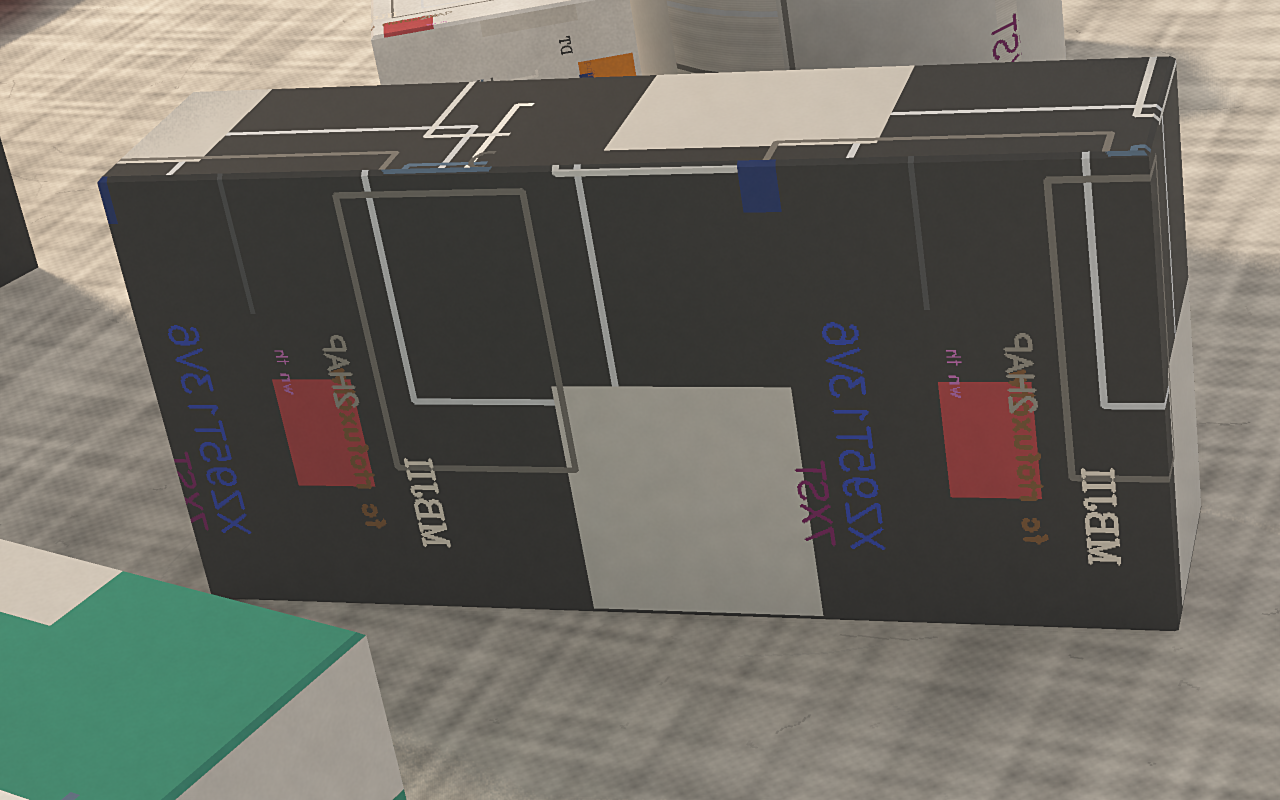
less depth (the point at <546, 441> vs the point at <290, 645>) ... the point at <290, 645>
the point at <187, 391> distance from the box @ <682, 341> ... 10 cm
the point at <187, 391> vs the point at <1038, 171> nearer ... the point at <1038, 171>
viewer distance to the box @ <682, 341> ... 42 cm
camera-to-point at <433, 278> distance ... 43 cm
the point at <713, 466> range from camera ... 44 cm
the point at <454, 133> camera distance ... 43 cm
